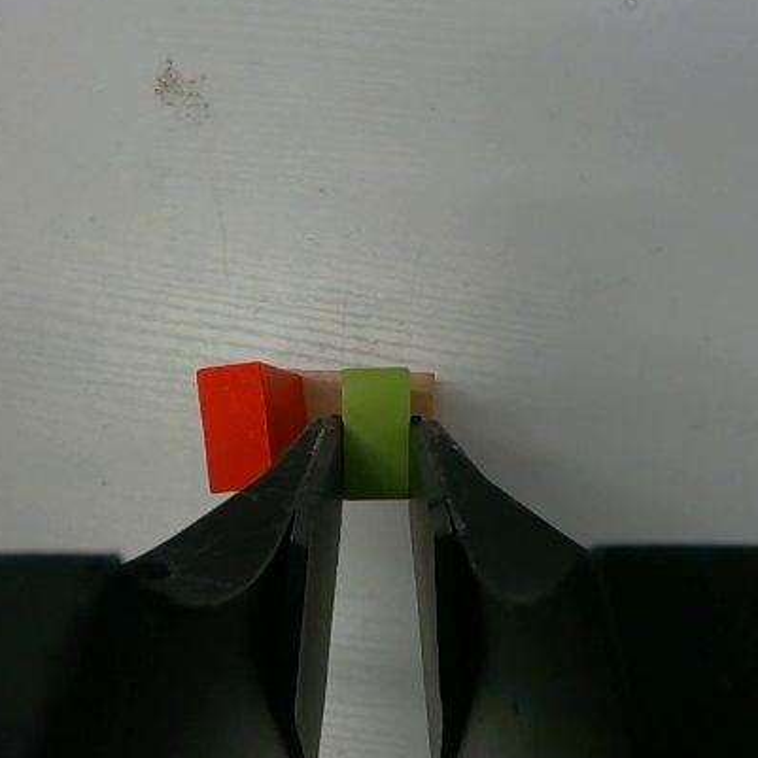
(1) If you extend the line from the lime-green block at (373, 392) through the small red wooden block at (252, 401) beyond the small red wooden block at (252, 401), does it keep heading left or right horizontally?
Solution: left
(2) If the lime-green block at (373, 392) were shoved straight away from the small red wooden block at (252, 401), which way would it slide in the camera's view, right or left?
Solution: right
